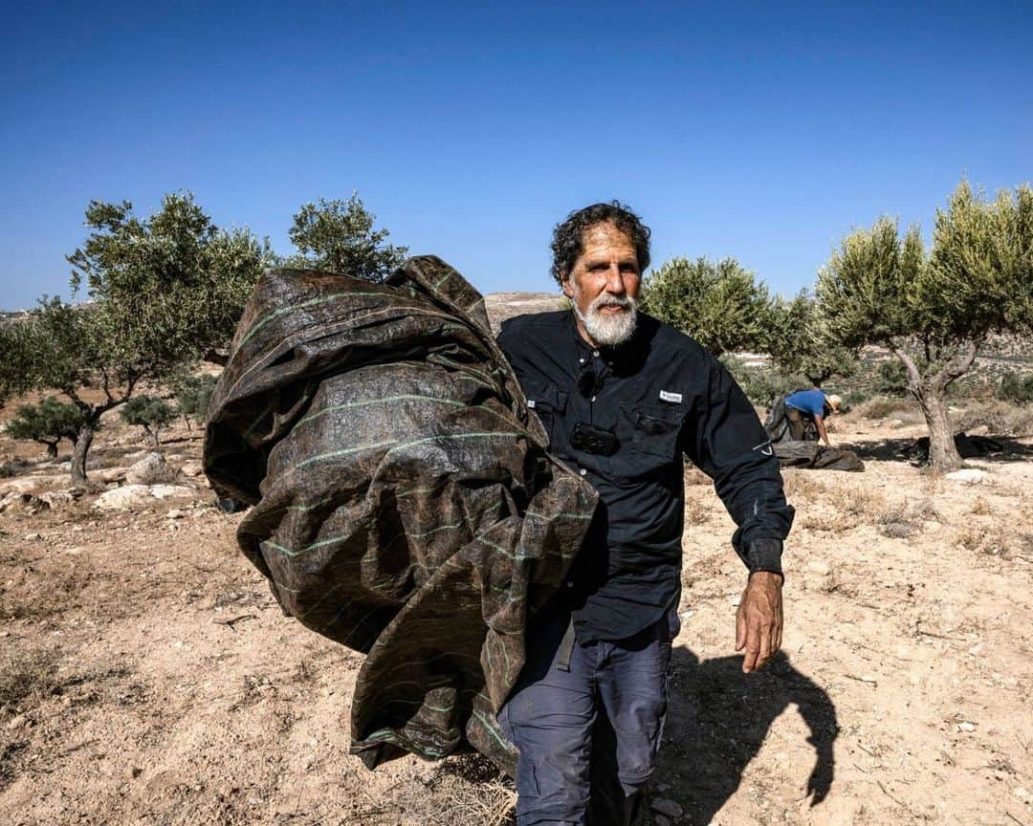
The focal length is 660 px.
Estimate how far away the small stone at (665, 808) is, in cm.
314.1
